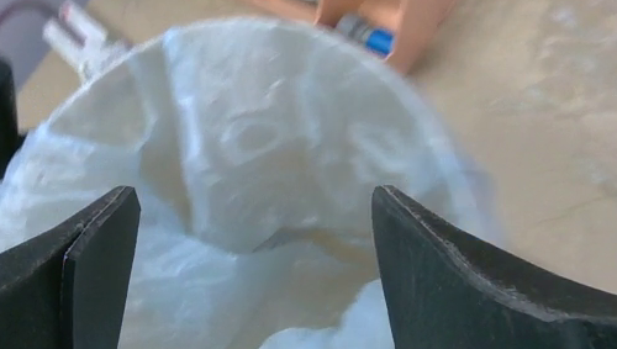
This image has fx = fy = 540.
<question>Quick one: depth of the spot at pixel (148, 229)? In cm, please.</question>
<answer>30.6cm, roughly.</answer>
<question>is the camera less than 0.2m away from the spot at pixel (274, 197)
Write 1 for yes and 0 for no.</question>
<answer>0</answer>
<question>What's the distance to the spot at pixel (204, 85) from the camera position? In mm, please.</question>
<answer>It's 258mm away.</answer>
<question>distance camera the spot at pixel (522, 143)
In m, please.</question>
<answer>Somewhere near 0.422m.</answer>
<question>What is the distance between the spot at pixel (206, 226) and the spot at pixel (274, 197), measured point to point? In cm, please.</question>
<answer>Estimated: 4.5cm.</answer>
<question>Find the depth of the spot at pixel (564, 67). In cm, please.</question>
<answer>It's about 42.8cm away.</answer>
